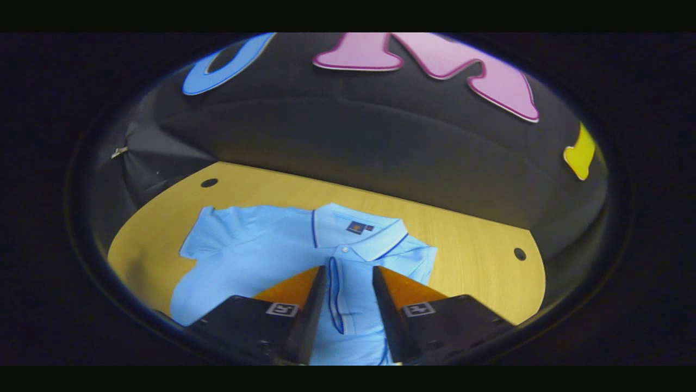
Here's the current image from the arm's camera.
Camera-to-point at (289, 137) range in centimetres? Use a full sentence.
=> The camera's distance to the point at (289, 137) comes out to 31.8 cm.
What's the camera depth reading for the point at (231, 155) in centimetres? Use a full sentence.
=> Relative to the camera, the point at (231, 155) sits at a depth of 42.9 cm.
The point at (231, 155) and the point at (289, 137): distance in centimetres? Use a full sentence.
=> Taking depth into account, the point at (231, 155) and the point at (289, 137) are 30.1 cm apart.
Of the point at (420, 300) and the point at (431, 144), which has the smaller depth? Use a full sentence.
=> Of the point at (420, 300) and the point at (431, 144), the camera is closer to the point at (420, 300).
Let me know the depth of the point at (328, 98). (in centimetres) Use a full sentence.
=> Measured from the camera, the point at (328, 98) is 21.6 cm away.
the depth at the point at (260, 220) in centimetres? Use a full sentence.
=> Looking through the camera, the point at (260, 220) is about 28.4 cm away.
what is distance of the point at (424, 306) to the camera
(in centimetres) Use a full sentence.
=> The z-distance from the camera to the point at (424, 306) is 6.5 cm.
